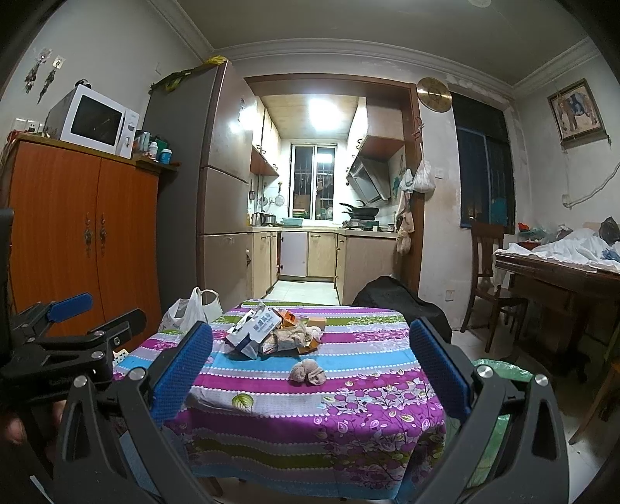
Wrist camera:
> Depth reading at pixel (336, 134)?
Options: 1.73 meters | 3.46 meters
3.46 meters
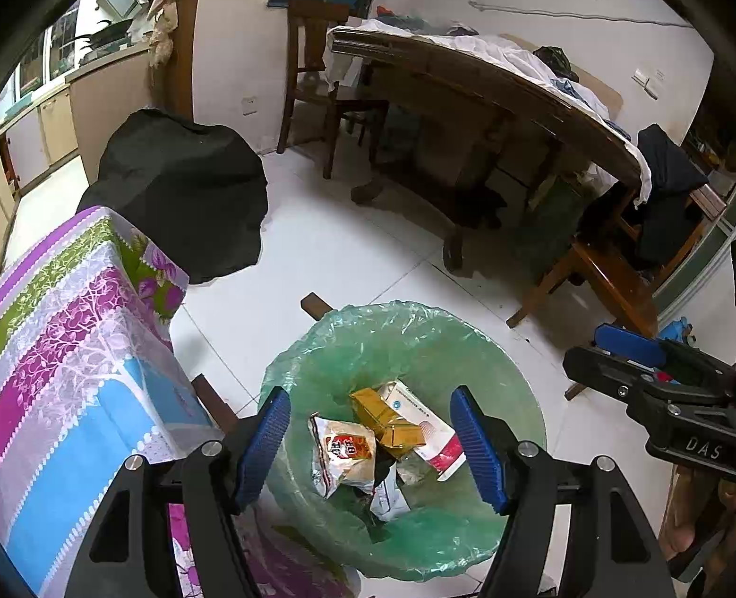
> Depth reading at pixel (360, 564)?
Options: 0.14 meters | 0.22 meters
0.14 meters
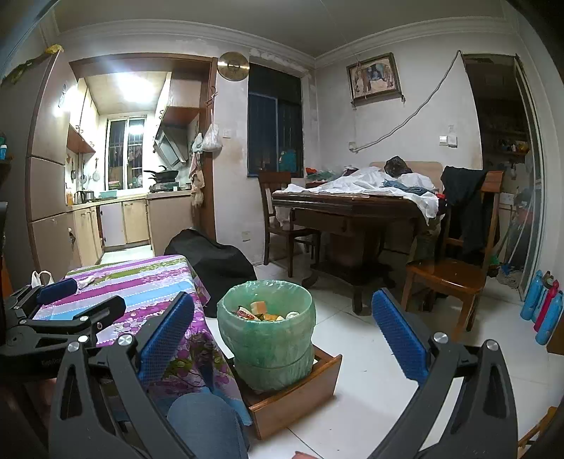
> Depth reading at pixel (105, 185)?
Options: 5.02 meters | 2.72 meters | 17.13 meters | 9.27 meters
2.72 meters
